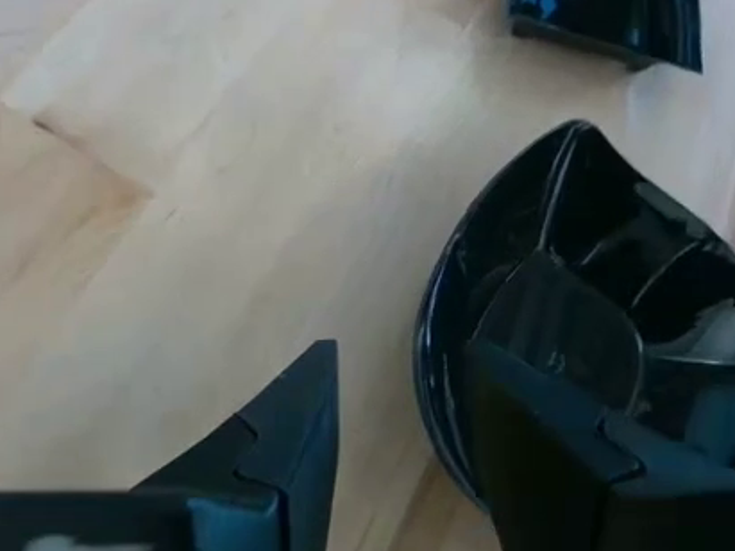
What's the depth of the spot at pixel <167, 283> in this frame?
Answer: 13.2 cm
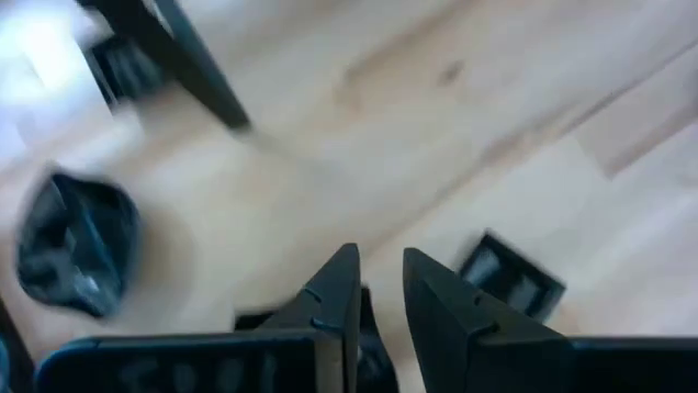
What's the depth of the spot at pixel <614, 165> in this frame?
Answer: 24.6 cm
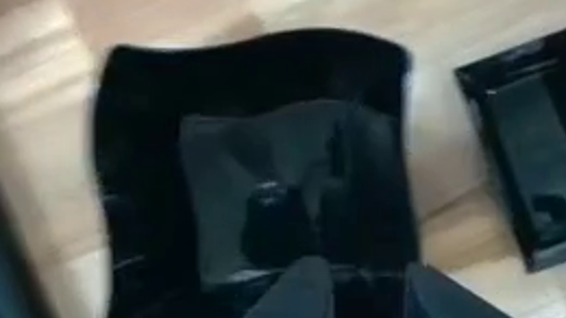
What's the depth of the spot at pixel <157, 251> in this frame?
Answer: 21.7 cm
